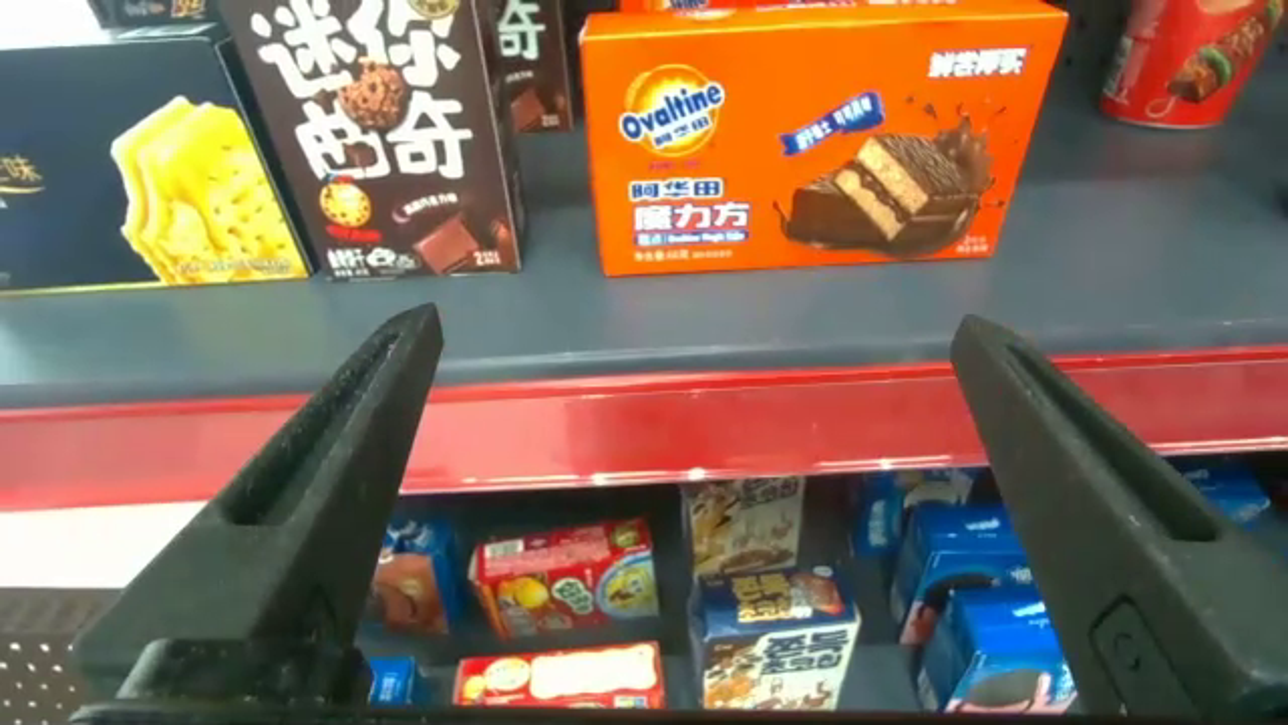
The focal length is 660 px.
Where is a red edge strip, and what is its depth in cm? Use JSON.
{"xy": [669, 425], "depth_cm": 23.6}
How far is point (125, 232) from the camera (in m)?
0.280
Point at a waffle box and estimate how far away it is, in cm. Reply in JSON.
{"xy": [373, 71], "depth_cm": 22.8}
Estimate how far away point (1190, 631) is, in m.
0.068
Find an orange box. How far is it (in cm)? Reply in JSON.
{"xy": [808, 131], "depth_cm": 23.3}
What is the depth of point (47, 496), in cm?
24.9
